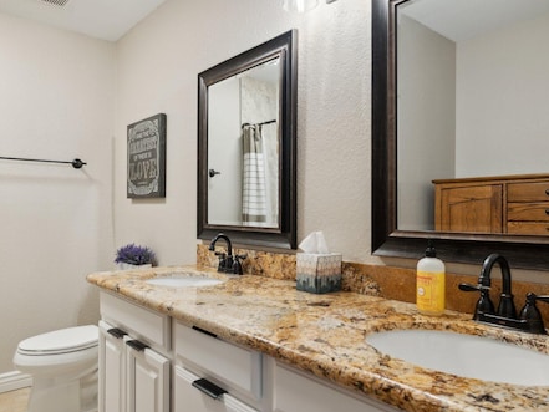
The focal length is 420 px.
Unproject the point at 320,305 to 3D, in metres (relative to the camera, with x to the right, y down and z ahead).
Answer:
(0.13, 0.29, 1.24)

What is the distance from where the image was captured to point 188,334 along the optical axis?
3.99 feet

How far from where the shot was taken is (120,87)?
312 cm

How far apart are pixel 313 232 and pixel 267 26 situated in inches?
37.1

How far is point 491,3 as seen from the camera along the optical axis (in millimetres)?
1168

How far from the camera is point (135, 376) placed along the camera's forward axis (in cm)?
151

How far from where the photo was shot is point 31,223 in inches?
109

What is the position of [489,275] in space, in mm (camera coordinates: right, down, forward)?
(515, 167, 1027)

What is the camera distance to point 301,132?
5.51 ft

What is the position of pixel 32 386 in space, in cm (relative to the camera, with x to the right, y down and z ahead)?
(-131, 98, 220)

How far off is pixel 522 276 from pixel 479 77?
21.4 inches

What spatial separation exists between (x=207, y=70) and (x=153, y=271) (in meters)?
1.06

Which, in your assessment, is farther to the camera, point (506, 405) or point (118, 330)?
point (118, 330)

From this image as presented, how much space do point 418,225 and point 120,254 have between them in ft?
6.60

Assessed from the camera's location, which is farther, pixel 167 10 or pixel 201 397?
pixel 167 10

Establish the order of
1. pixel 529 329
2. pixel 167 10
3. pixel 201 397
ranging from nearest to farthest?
1. pixel 529 329
2. pixel 201 397
3. pixel 167 10

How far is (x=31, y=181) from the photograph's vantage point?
2.78 metres

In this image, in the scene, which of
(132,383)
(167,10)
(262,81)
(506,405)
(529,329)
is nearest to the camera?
(506,405)

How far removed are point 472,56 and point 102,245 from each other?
275cm

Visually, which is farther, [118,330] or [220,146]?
[220,146]

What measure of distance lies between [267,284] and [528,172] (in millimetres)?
939

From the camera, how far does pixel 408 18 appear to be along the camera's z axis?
135 centimetres

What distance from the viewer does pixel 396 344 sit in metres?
1.04
